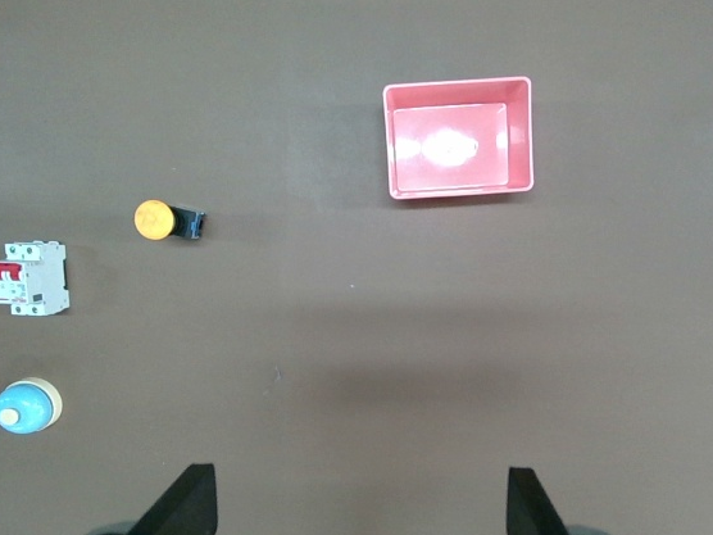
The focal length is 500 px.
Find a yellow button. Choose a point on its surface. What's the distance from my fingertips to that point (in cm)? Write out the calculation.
Where the fingertips would meet: pixel (366, 480), depth ≈ 16.4 cm
Yellow button: pixel (153, 217), depth ≈ 48.5 cm
Ahead = object depth - fingertip depth = 48.5 - 16.4 = 32.1 cm
Right of the fingertips ≈ -23.1 cm
Down from the fingertips ≈ -14.0 cm
Straight-line distance = √(ahead² + right² + down²) = √(32.1² + (-23.1)² + (-14.0)²) = 42.0 cm
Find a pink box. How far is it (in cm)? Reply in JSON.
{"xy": [461, 136], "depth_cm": 55.1}
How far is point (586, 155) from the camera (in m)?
0.560
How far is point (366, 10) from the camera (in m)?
0.531
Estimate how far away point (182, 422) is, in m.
0.603
